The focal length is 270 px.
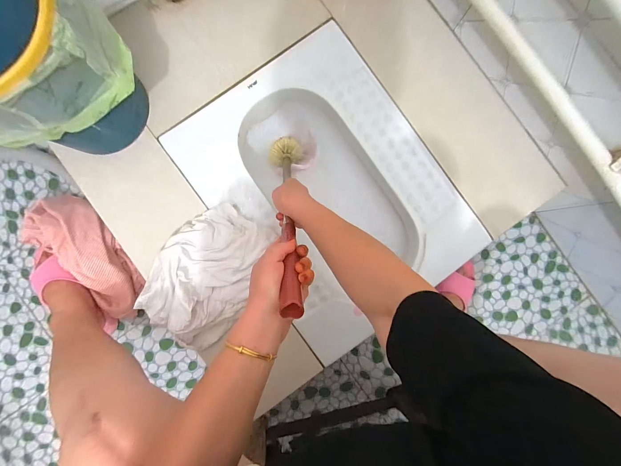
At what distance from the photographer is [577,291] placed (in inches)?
27.99

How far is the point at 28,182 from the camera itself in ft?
2.08

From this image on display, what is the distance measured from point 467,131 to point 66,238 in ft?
2.87

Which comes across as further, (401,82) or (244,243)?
(401,82)

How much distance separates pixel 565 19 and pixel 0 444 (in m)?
1.36

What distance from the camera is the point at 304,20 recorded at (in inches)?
22.04

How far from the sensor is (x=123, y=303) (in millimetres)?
603

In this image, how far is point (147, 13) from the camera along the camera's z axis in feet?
1.81

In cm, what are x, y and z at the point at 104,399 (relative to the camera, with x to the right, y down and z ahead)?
(-25.2, 20.4, 33.3)

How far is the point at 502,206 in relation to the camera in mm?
583

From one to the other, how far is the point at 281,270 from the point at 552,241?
0.75m

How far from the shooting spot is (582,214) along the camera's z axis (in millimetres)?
609

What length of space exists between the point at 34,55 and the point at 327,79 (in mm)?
449

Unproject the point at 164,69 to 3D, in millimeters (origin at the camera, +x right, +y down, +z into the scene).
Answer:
(-296, -331, 552)

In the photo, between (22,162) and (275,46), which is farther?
(22,162)

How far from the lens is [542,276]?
0.70 m

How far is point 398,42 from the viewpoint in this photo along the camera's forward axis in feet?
1.90

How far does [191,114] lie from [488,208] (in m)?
0.66

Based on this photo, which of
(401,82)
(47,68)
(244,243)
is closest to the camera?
(47,68)

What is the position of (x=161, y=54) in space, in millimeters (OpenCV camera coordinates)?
(-302, -363, 552)

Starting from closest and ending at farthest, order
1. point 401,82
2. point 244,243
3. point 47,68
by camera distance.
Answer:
1. point 47,68
2. point 244,243
3. point 401,82

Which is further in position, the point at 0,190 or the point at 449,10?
the point at 0,190

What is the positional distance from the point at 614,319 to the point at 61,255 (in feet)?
4.30
